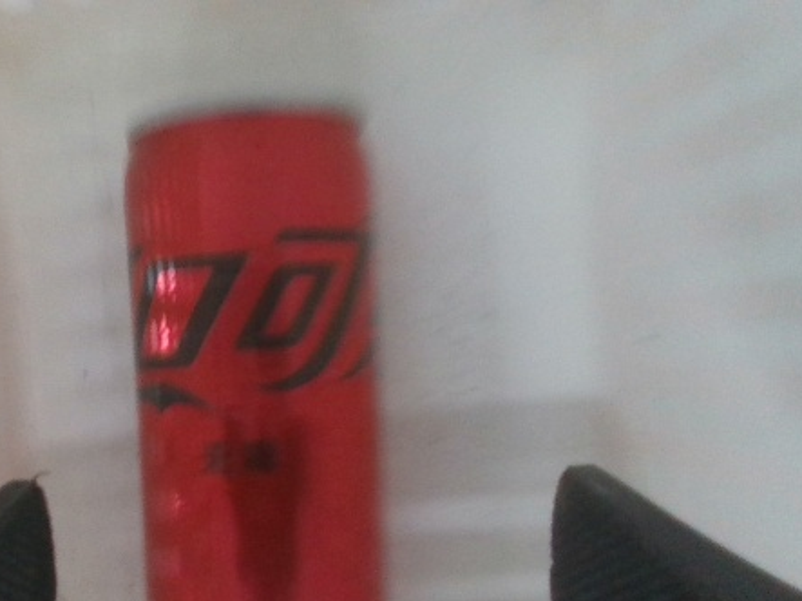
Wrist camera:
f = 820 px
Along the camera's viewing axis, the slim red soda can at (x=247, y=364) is 171 mm out.
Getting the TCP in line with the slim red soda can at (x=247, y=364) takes 10 mm left and 0 mm up.
